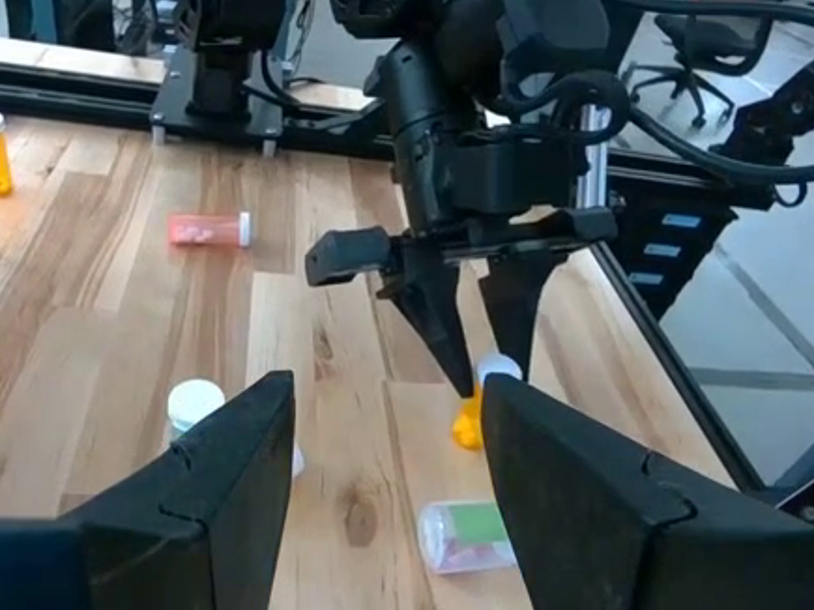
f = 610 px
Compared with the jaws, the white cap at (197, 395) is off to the left.
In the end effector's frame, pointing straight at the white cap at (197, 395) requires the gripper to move down.
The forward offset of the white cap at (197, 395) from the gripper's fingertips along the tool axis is 16cm.
